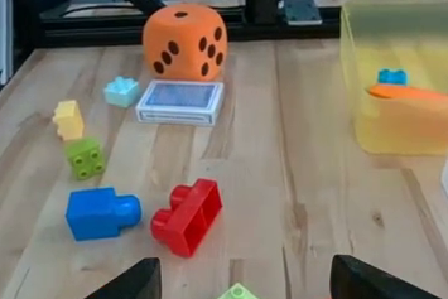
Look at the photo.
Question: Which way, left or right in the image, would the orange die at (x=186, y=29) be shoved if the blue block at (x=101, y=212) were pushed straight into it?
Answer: right

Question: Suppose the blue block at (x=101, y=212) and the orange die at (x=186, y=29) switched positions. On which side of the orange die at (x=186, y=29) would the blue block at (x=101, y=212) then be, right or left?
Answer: right

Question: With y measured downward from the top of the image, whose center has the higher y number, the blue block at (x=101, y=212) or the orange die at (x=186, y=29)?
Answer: the blue block

